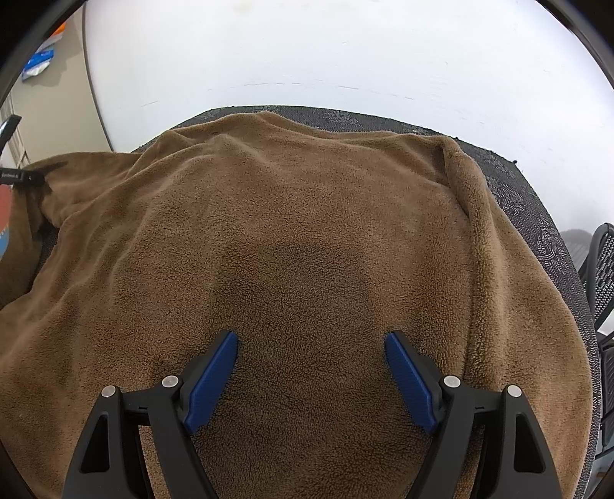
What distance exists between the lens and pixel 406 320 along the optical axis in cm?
12.0

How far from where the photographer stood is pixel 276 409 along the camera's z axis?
0.319 ft

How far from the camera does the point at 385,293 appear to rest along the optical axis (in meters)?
0.130

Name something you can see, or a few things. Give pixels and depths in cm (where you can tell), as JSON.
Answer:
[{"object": "brown fleece garment", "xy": [299, 238], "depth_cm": 15.2}, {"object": "dark patterned tabletop", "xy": [537, 215]}]

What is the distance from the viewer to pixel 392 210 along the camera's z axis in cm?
17.0

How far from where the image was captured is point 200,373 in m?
0.074

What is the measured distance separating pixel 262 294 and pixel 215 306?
28mm

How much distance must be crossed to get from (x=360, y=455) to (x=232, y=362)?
0.076m

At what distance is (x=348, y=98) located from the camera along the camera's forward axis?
0.396m

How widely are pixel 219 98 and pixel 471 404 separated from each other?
641 millimetres

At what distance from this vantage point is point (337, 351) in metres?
0.114

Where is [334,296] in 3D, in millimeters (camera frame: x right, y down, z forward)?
(13, 17, 131)

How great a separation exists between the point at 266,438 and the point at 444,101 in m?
0.580

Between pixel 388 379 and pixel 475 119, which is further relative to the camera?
pixel 475 119

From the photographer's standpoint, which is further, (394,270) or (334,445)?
(394,270)

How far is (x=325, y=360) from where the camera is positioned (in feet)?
0.367

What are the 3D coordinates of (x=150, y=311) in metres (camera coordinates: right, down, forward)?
(-0.098, 0.028, 0.119)

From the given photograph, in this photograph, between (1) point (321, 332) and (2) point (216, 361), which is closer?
(2) point (216, 361)
